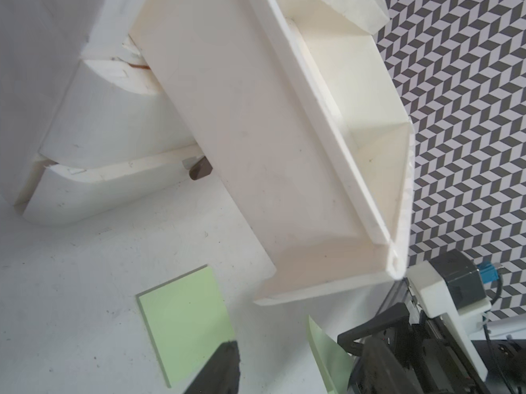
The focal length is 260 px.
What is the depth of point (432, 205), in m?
0.69
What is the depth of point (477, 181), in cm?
63.0
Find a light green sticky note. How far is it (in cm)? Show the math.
Pixel: (184, 311)
Edges: (151, 339), (227, 312)
Apparent span = sqrt((227 - 151)^2 + (339 - 312)^2) = 81 px
Physical span: about 8.0 cm
Distance = focal length * physical span / apparent span = 260 * 8.0 / 81 = 25.7 cm
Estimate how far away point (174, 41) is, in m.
0.12
